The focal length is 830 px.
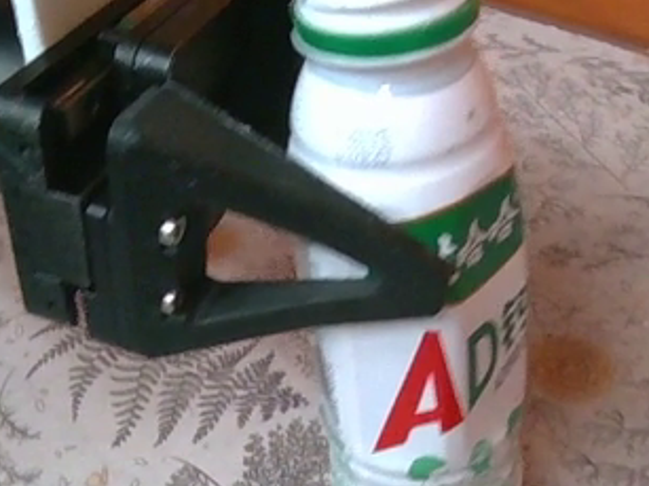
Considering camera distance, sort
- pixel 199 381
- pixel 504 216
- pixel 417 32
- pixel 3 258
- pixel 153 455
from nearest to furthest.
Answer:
pixel 417 32
pixel 504 216
pixel 153 455
pixel 199 381
pixel 3 258

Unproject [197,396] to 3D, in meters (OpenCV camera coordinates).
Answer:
(-0.060, 0.073, 0.384)

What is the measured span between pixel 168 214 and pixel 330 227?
35mm

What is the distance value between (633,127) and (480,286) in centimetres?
34.5

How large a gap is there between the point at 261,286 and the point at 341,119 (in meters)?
0.047

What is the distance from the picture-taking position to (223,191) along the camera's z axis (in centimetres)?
17.6

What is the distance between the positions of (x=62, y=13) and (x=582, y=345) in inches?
10.87

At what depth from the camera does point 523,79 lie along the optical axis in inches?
22.27

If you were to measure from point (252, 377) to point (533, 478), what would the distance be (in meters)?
0.138

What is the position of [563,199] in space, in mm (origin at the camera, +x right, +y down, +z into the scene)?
(133, -23, 462)

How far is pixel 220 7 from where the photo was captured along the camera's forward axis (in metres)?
0.215

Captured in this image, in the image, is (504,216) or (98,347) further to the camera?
(98,347)

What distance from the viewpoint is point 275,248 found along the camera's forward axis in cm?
46.3

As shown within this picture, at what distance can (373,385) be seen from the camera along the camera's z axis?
0.219 m

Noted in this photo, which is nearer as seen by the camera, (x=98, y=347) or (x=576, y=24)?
(x=98, y=347)

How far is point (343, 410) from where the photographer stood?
23.2 centimetres

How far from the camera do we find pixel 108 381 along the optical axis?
0.399 m

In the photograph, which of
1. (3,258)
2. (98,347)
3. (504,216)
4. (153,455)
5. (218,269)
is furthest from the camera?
(3,258)

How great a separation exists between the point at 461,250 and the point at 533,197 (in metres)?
0.287

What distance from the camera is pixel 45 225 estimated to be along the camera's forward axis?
7.39 inches

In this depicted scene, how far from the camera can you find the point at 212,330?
200mm

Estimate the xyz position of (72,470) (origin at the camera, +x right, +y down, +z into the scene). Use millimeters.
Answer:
(-112, 101, 358)

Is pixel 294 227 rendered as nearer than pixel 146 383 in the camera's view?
Yes
